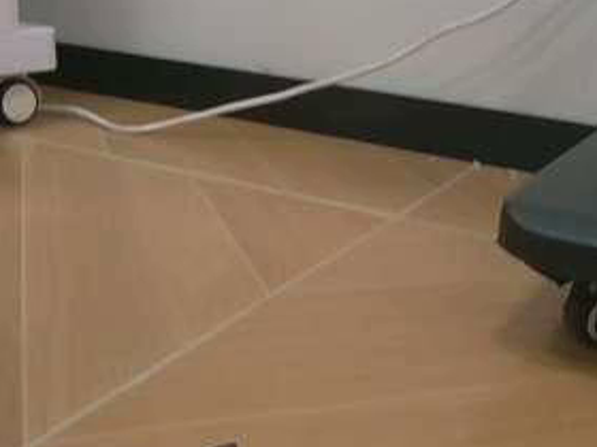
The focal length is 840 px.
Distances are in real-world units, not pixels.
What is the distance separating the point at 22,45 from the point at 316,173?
32.7 centimetres

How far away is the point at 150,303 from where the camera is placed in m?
0.500

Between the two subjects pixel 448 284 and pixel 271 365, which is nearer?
pixel 271 365

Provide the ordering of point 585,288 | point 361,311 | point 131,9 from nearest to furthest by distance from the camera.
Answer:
point 585,288 < point 361,311 < point 131,9

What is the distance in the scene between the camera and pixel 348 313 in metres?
0.499

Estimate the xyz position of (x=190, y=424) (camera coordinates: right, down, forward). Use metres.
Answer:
(-0.047, 0.090, 0.376)

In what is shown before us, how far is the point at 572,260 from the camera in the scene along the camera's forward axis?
1.341 ft

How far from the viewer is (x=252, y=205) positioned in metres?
0.703

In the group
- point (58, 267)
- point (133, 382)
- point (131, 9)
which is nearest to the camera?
point (133, 382)

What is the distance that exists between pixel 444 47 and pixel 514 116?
105mm

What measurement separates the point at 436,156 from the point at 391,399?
1.763 feet

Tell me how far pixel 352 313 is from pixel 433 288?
0.239ft

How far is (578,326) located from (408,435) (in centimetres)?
15.1

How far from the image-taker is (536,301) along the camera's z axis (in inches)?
20.92

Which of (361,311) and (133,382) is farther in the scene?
(361,311)

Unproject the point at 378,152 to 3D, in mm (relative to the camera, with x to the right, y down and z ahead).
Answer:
(88, -76, 910)

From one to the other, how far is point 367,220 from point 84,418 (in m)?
0.352

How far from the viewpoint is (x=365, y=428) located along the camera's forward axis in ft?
1.234

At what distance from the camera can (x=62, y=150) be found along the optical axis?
835 millimetres

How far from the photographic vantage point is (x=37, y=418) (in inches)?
14.78

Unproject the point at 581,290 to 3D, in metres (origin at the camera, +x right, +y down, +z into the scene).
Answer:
(0.161, 0.038, 0.459)

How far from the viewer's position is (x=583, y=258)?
405 mm
